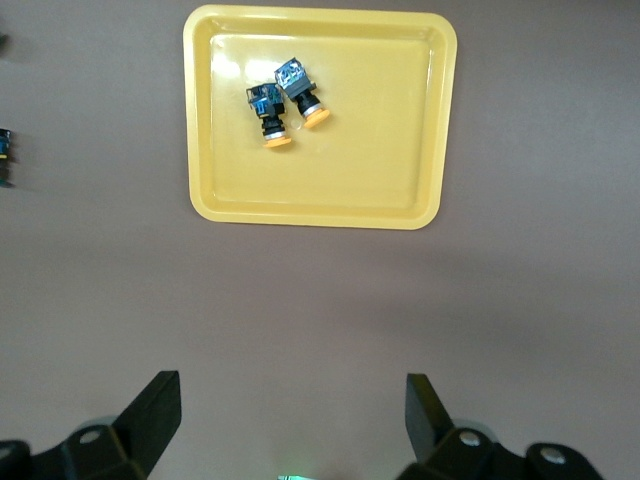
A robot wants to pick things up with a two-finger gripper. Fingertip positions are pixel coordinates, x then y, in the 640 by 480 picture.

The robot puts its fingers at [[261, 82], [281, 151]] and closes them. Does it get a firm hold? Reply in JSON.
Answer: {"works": true}

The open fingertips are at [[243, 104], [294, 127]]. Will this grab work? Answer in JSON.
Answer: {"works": true}

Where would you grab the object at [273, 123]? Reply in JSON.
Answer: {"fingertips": [[253, 122], [293, 110]]}

